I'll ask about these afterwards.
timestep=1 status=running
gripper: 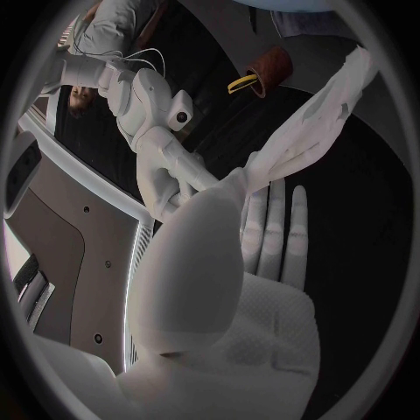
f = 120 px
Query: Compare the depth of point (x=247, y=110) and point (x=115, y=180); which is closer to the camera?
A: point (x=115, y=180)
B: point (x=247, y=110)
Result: B: point (x=247, y=110)
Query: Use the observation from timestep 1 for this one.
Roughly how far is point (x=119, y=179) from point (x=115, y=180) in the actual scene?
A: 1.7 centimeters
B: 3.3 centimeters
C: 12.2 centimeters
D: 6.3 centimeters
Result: D: 6.3 centimeters
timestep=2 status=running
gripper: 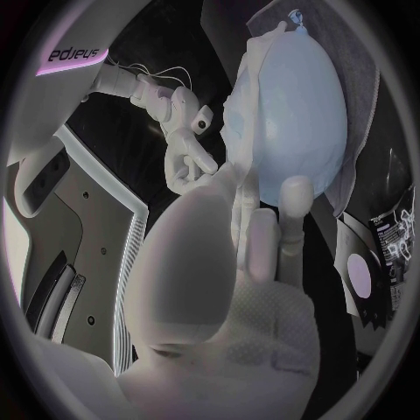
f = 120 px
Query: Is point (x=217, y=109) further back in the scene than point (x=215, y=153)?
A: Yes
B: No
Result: B: No
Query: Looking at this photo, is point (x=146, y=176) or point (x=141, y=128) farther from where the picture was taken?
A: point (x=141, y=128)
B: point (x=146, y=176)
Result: B: point (x=146, y=176)
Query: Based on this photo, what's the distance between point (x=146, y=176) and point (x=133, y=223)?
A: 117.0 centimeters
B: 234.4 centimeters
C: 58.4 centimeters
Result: C: 58.4 centimeters
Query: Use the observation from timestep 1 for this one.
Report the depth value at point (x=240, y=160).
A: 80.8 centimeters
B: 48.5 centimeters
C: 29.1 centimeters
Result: A: 80.8 centimeters
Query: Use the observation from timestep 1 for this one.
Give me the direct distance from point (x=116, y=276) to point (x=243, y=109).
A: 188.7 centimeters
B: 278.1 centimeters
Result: A: 188.7 centimeters
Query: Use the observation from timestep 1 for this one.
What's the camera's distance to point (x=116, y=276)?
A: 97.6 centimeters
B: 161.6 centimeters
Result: A: 97.6 centimeters
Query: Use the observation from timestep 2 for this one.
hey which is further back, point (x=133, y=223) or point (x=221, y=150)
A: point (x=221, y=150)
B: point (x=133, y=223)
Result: B: point (x=133, y=223)
